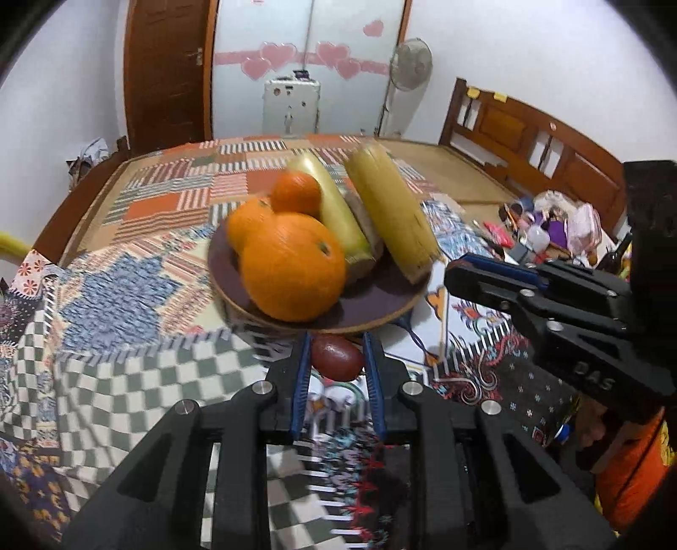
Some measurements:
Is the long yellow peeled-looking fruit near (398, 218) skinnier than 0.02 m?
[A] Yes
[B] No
B
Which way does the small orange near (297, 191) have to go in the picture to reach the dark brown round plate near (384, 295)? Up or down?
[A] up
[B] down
B
